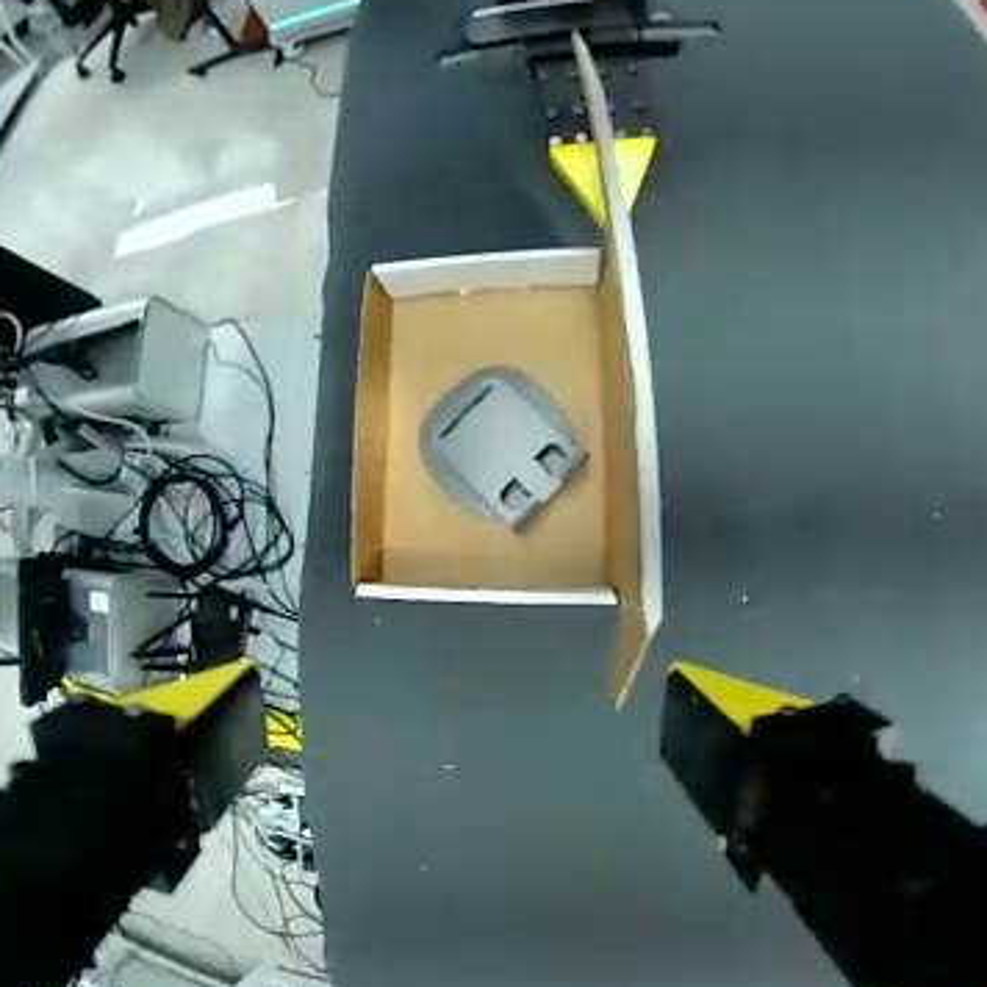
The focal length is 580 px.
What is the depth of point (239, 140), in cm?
148.2
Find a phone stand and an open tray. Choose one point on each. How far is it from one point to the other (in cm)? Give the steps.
Phone stand: at (505, 450), depth: about 33.2 cm
Open tray: at (364, 433), depth: about 34.4 cm
Difference in the image plane: about 8.4 cm
Depth difference = 34.4 - 33.2 = 1.2 cm
Straight-line distance = sqrt(difference in the image plane^2 + depth difference^2) = sqrt(8.4^2 + 1.2^2) = 8.5 cm
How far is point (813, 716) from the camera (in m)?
0.070
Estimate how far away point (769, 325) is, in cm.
33.2
